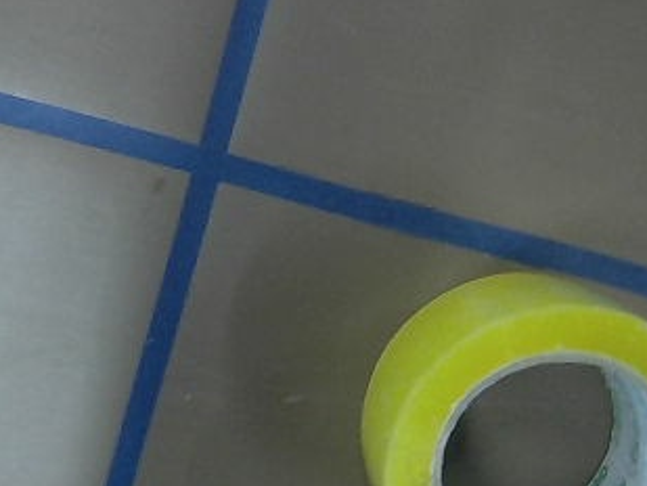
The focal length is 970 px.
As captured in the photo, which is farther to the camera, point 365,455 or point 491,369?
point 365,455

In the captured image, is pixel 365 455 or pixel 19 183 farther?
pixel 365 455

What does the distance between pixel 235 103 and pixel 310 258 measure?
59mm

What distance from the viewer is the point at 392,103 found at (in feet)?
1.100

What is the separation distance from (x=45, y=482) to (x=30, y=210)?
101mm

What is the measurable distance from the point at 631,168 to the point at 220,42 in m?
0.146

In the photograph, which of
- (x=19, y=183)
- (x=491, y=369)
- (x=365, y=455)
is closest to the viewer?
(x=491, y=369)

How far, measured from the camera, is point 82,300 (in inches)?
13.15

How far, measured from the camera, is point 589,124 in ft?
1.130

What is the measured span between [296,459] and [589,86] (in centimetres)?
16.4

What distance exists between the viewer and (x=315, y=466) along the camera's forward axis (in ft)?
1.163

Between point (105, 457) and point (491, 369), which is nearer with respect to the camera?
point (491, 369)

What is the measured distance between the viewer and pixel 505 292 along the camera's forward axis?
0.328 meters

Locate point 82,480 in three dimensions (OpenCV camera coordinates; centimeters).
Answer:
(-8.8, 8.7, 34.5)

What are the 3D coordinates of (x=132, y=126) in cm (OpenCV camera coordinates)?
(-6.4, -3.9, 32.6)

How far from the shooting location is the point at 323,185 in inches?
13.29

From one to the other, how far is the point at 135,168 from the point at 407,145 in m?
0.093

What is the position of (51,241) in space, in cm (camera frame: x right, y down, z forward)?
(-9.4, -0.1, 32.9)

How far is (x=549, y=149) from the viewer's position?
1.130 ft

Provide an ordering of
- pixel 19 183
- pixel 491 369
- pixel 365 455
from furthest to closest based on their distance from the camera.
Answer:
pixel 365 455 → pixel 19 183 → pixel 491 369

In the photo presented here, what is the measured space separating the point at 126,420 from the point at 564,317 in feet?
0.506

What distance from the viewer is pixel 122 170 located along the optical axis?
32.8 cm

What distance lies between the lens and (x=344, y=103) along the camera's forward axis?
1.094 ft
